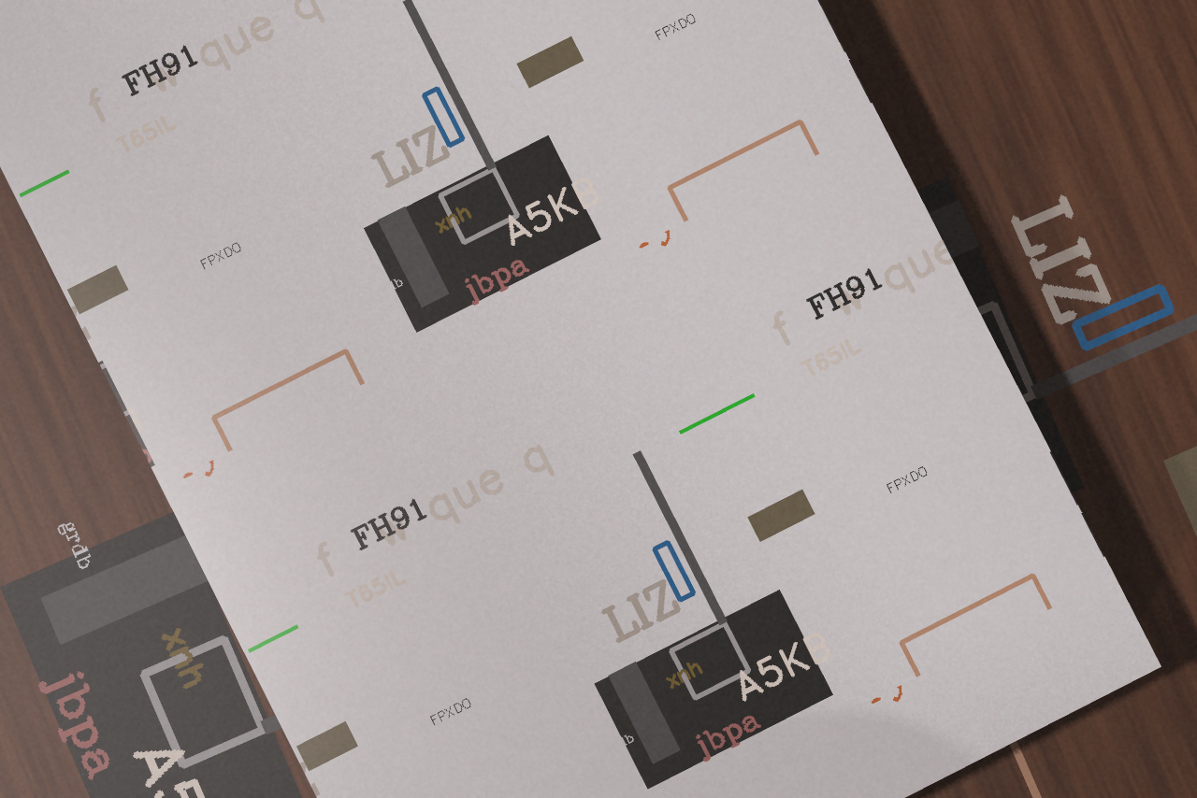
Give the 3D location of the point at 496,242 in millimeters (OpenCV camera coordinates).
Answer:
(-20, -31, 658)

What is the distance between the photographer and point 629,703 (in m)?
0.65

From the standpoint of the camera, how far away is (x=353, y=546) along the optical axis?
655 millimetres

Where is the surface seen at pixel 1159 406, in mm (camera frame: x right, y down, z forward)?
(117, 1, 690)

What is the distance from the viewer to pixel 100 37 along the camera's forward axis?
0.66 metres

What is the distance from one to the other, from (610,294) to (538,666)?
2.96 inches

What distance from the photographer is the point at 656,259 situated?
65.8cm

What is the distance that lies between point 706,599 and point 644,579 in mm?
13

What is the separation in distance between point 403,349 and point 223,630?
76 millimetres

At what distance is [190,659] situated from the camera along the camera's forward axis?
27.04 inches

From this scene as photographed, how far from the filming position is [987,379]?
2.156 ft

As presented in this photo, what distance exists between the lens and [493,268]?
658 millimetres

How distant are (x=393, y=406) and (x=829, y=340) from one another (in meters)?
0.09

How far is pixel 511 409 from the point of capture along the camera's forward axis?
0.66 meters

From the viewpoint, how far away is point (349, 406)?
25.83 inches

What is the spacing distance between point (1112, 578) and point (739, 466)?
0.254 feet

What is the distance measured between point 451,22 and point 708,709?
14.6 cm

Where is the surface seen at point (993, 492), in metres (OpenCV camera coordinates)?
(0.079, 0.019, 0.656)
